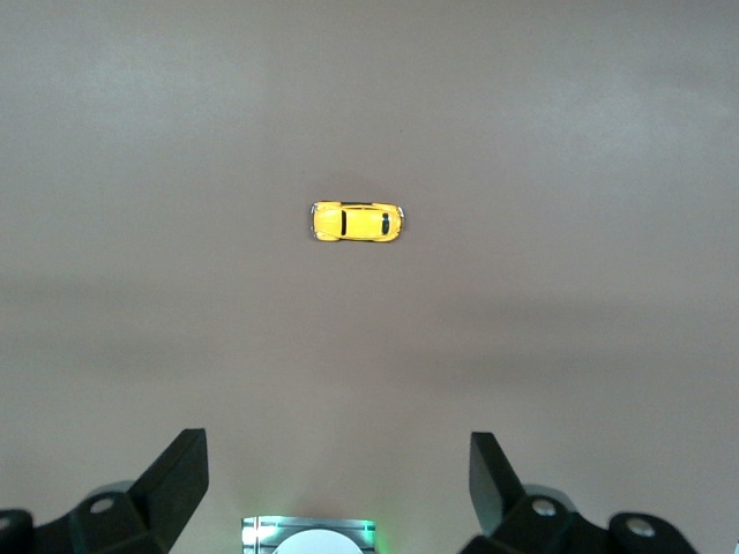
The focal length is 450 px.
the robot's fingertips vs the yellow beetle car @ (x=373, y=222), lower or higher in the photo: lower
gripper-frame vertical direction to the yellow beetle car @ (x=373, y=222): up
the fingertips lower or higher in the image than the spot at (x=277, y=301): lower
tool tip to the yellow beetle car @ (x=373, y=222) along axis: 0.385 m
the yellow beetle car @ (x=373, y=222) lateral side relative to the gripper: right
